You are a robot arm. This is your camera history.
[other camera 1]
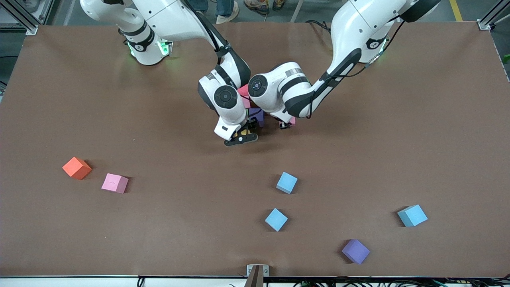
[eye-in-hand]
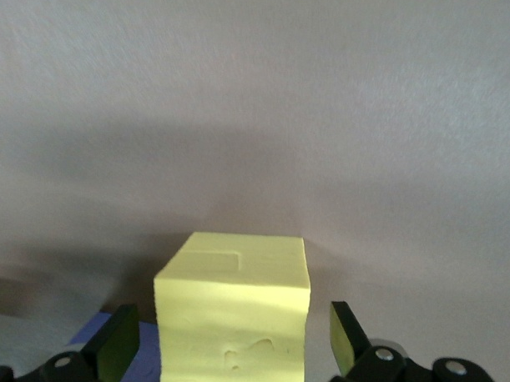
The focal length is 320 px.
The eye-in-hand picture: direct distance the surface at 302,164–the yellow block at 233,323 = 0.088 m
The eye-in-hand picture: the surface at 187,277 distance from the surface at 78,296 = 0.118 m
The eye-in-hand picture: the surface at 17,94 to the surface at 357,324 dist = 0.209 m
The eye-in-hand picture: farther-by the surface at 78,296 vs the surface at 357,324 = 0.077 m
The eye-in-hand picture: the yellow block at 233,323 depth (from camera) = 0.124 m
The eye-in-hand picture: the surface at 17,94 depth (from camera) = 0.179 m
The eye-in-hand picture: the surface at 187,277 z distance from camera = 0.124 m
